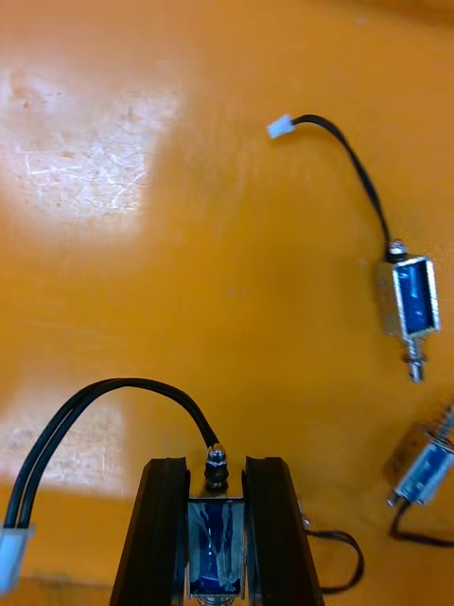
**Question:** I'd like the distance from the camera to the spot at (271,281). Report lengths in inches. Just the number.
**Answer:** 5.9

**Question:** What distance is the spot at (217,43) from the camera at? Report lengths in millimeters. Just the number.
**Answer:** 130

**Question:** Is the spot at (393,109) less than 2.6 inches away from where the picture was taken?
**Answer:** nope

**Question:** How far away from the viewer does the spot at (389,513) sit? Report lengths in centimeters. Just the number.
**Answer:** 17.8

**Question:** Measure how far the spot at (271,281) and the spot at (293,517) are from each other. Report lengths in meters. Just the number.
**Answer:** 0.087

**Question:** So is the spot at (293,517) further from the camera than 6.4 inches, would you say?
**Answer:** nope

